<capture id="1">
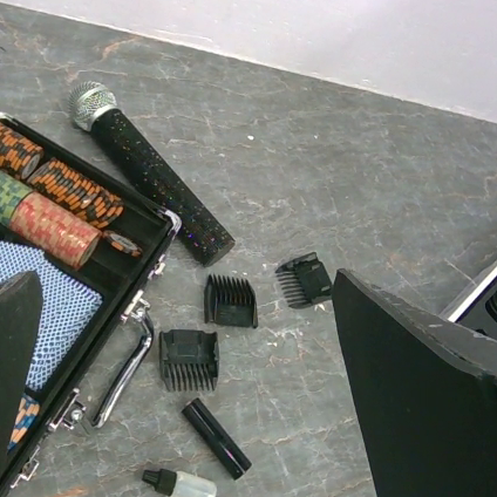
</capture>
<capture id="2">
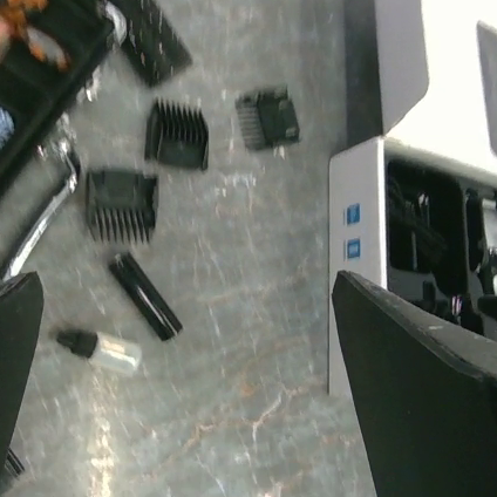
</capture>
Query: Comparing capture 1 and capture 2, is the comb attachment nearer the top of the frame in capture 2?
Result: yes
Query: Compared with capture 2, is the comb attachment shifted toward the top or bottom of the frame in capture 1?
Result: bottom
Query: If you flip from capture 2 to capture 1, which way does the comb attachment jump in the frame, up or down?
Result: down
